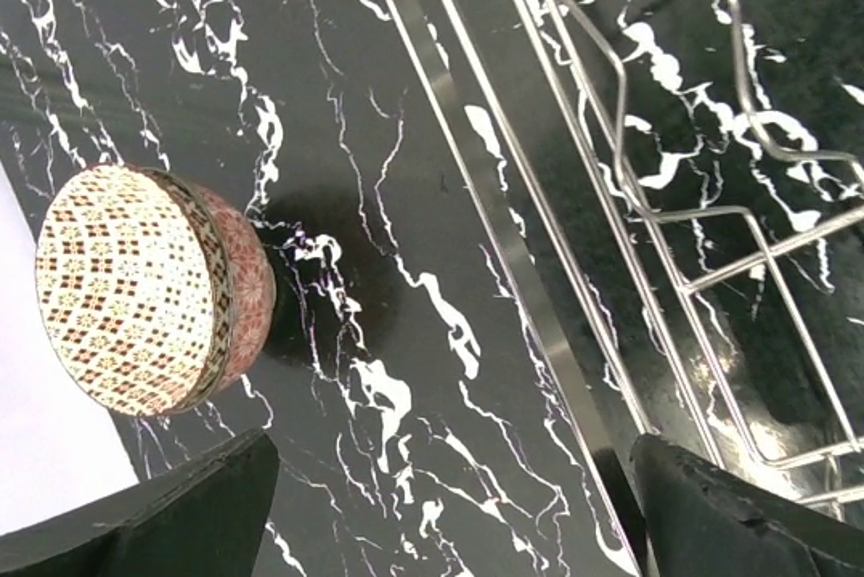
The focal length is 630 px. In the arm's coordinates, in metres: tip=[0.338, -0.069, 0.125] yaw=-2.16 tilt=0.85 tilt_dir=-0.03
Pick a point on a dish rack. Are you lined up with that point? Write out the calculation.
Dish rack: pixel (559, 10)
Spot straight below the gripper: (608, 369)
Offset right in the picture ≈ -0.025 m
Offset up in the picture ≈ 0.135 m
Picture right, in the arm's axes = (cos(yaw), sin(yaw)) = (cos(-2.16), sin(-2.16)) = (-0.556, -0.831)
Picture up, in the arm's axes = (-sin(yaw), cos(yaw)) = (0.831, -0.556)
Move = offset right · picture right + offset up · picture up = -0.025 · (-0.556, -0.831) + 0.135 · (0.831, -0.556) = (0.126, -0.054) m
Goal = tip + move = (0.338, -0.069) + (0.126, -0.054) = (0.464, -0.123) m
Length of the move = √(0.126² + (-0.054)²) = 0.137 m
Lined up (within 0.02 m)? 0.137 ≥ 0.02, so no
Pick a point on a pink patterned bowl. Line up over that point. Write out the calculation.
Pink patterned bowl: pixel (156, 282)
Spot straight below the gripper: (608, 369)
Offset right in the picture ≈ -0.181 m
Offset up in the picture ≈ 0.029 m
Picture right, in the arm's axes = (cos(yaw), sin(yaw)) = (cos(-2.16), sin(-2.16)) = (-0.556, -0.831)
Picture up, in the arm's axes = (-sin(yaw), cos(yaw)) = (0.831, -0.556)
Move = offset right · picture right + offset up · picture up = -0.181 · (-0.556, -0.831) + 0.029 · (0.831, -0.556) = (0.125, 0.134) m
Goal = tip + move = (0.338, -0.069) + (0.125, 0.134) = (0.463, 0.065) m
Length of the move = √(0.125² + 0.134²) = 0.183 m
Lined up already (within 0.02 m)? 0.183 ≥ 0.02, so no
